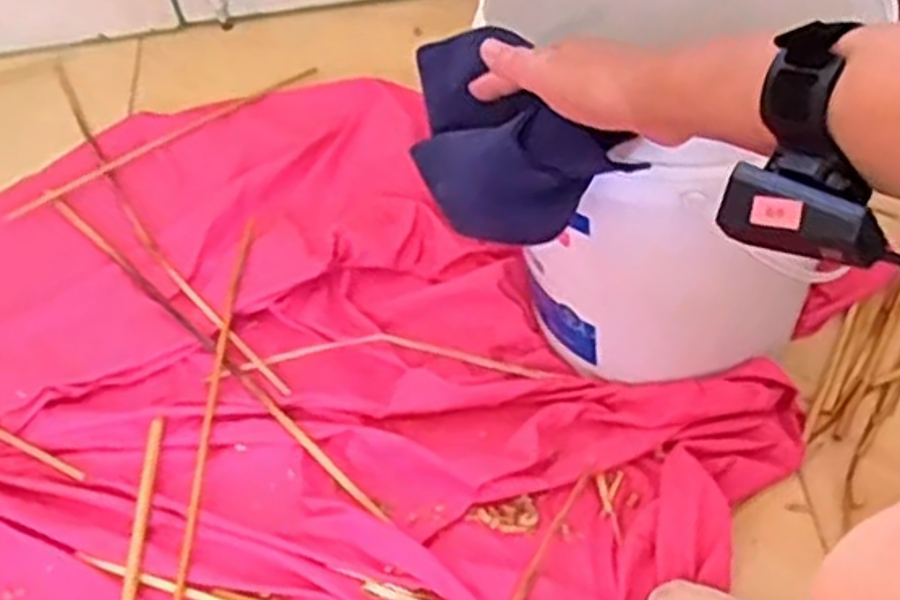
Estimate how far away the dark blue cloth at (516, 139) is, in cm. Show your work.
Opposite edges: (419, 46), (563, 231)
True span: about 14.5 cm
Span in pixels = sqrt((563 - 419)^2 + (231 - 46)^2) = 234 px
Focal length: about 990 px
Depth = focal length * true span / span in pixels = 990 * 14.5 / 234 = 61.3 cm
